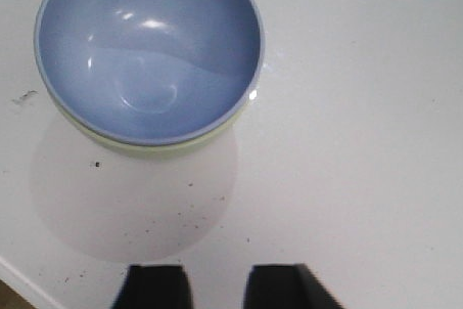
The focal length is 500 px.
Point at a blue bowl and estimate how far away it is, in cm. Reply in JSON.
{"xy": [147, 38], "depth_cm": 35.5}
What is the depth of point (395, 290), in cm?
32.0
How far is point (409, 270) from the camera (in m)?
0.326
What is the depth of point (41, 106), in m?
0.358
